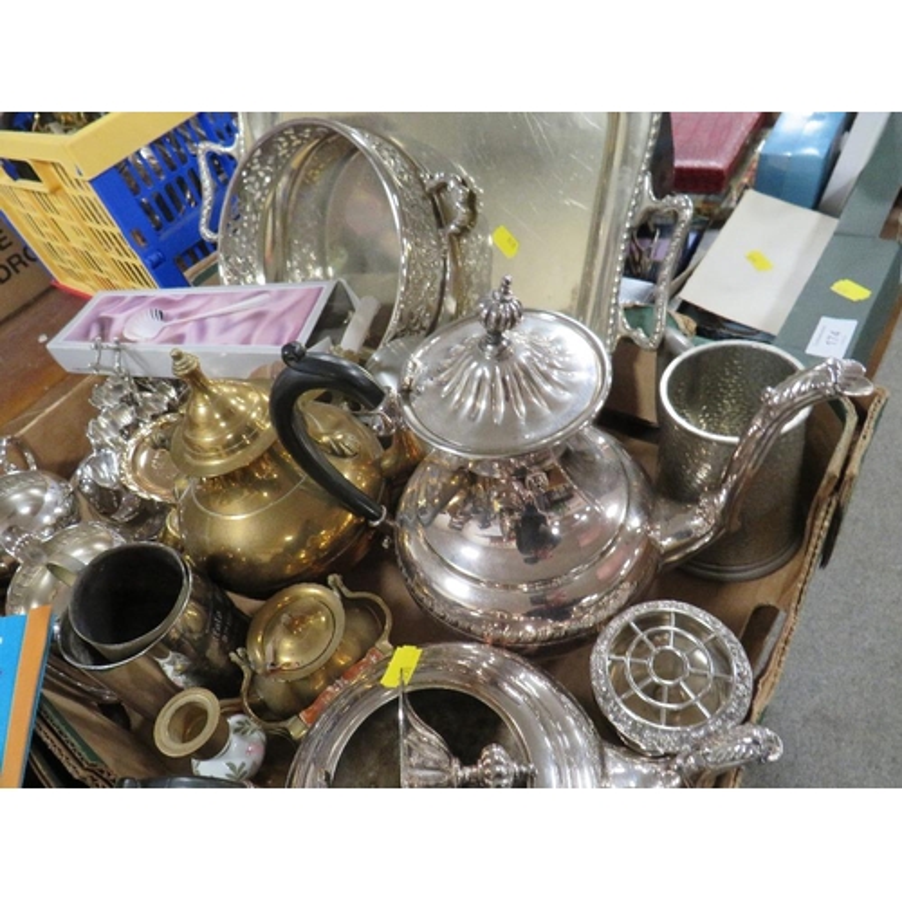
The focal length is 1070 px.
<question>Judging by the image, how wide do you think the domed teapot lid at (504, 381) is? Reply in plain English.</question>
<answer>The physical width of the domed teapot lid at (504, 381) comes out to 92 mm.</answer>
<question>Looking at the picture, what's the actual width of the teapot finial at (500, 312)? Reply in plain English.</question>
<answer>The width of the teapot finial at (500, 312) is 17 mm.</answer>
<question>I'm about to grab the brass lidded pot at (262, 486). How wide is it? Reply in plain English.</question>
<answer>The width of the brass lidded pot at (262, 486) is 107 mm.</answer>
<question>The brass lidded pot at (262, 486) vs the teapot finial at (500, 312), which is nearer the lens? Reply in plain English.</question>
<answer>Measured from the camera, the closer of the brass lidded pot at (262, 486) and the teapot finial at (500, 312) is the teapot finial.</answer>
